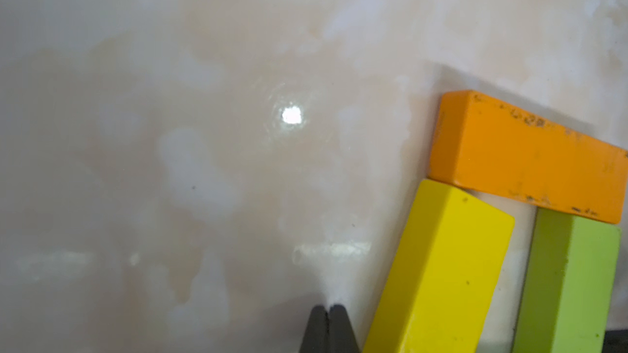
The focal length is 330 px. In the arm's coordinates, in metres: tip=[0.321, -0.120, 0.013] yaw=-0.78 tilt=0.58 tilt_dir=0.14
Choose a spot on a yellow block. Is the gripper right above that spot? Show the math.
Yellow block: at (434, 304)
Going straight down, the gripper lands at: (325, 317)
Gap right in the picture ≈ 0.029 m
Gap up in the picture ≈ 0.005 m
Picture right, in the arm's axes = (cos(yaw), sin(yaw)) = (cos(-0.78), sin(-0.78)) = (0.711, -0.703)
Picture up, in the arm's axes = (-sin(yaw), cos(yaw)) = (0.703, 0.711)
Move = gap right × picture right + gap up × picture up = 0.029 × (0.711, -0.703) + 0.005 × (0.703, 0.711) = (0.024, -0.017) m
Target = tip + move = (0.321, -0.120) + (0.024, -0.017) = (0.345, -0.137) m
Distance to move = √(0.024² + (-0.017)²) = 0.029 m
Lined up (within 0.02 m)? 0.029 ≥ 0.02, so no
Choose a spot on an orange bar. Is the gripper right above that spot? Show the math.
Orange bar: at (502, 152)
Going straight down, the gripper lands at: (325, 317)
Gap right in the picture ≈ 0.055 m
Gap up in the picture ≈ 0.046 m
Picture right, in the arm's axes = (cos(yaw), sin(yaw)) = (cos(-0.78), sin(-0.78)) = (0.711, -0.703)
Picture up, in the arm's axes = (-sin(yaw), cos(yaw)) = (0.703, 0.711)
Move = gap right × picture right + gap up × picture up = 0.055 × (0.711, -0.703) + 0.046 × (0.703, 0.711) = (0.071, -0.006) m
Target = tip + move = (0.321, -0.120) + (0.071, -0.006) = (0.392, -0.126) m
Distance to move = √(0.071² + (-0.006)²) = 0.071 m
Lined up (within 0.02 m)? 0.071 ≥ 0.02, so no
